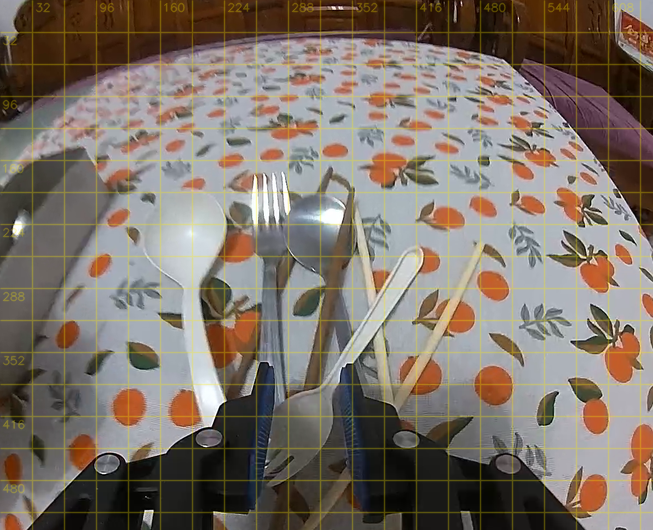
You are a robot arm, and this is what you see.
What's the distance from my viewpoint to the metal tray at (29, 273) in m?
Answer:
0.16 m from the camera.
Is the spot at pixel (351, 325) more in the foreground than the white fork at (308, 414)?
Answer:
Nope
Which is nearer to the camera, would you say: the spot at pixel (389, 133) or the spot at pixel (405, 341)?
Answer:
I'd say the spot at pixel (405, 341).
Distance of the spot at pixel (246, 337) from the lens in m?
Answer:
Looks like 0.17 m.
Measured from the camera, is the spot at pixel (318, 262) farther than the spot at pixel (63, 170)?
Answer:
Nope
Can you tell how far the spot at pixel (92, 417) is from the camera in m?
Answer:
Depth: 0.14 m.
